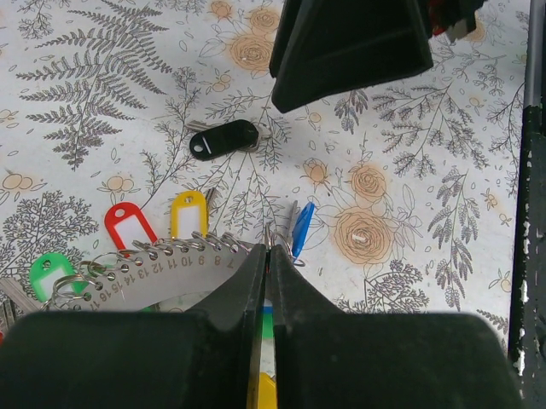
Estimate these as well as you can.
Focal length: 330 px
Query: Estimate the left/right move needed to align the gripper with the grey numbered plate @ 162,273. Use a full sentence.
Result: The left/right gap between the gripper fingers and the grey numbered plate @ 162,273 measures 0.050 metres left.
